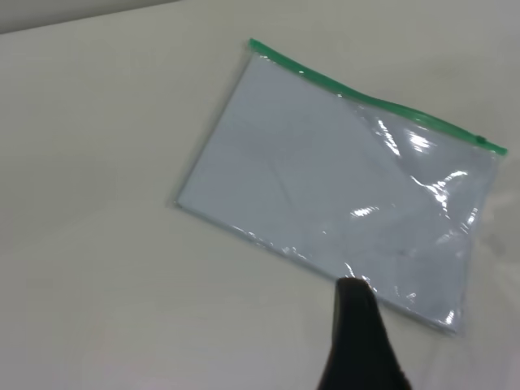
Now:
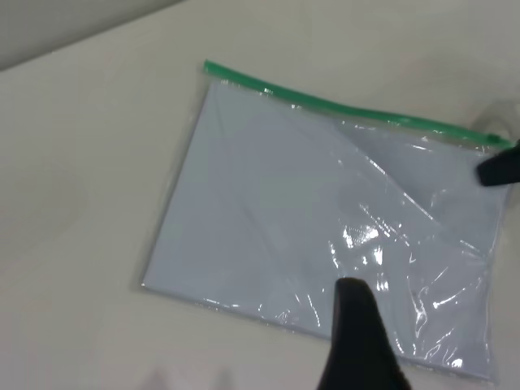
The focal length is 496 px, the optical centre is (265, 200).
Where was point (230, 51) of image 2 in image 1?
[273, 35]
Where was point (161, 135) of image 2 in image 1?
[206, 91]
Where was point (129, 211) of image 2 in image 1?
[172, 146]
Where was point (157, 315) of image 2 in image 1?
[185, 231]
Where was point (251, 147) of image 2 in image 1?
[280, 113]
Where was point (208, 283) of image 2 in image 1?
[230, 214]
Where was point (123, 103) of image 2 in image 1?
[179, 61]
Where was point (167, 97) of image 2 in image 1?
[216, 62]
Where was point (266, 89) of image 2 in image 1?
[301, 71]
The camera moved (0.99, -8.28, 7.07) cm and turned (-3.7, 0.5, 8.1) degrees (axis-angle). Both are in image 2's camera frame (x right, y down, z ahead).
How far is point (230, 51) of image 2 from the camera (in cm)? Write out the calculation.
Same point in image 1: (273, 35)
Lens distortion: small
Corrected for the turn = (273, 35) rotated by (3.7, -0.5, -8.1) degrees = (243, 0)
Disparity in y = 0 - 51 = -51 px
Pixels from centre = 0 - 200 = -200 px
Depth = (focal length * move down - pixels from centre * move ahead) / disparity = (496 * (-8.28) - (-200) * 7.07) / (-51) = (-4106.88 - (-1414)) / (-51) = -2692.88 / (-51) = 52.8 cm
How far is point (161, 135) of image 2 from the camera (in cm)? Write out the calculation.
Same point in image 1: (206, 91)
Lens distortion: small
Corrected for the turn = (206, 91) rotated by (3.7, -0.5, -8.1) degrees = (183, 67)
Disparity in y = 67 - 135 = -68 px
Pixels from centre = 67 - 200 = -133 px
Depth = (focal length * move down - pixels from centre * move ahead) / disparity = (496 * (-8.28) - (-133) * 7.07) / (-68) = (-4106.88 - (-940.31)) / (-68) = -3166.57 / (-68) = 46.6 cm
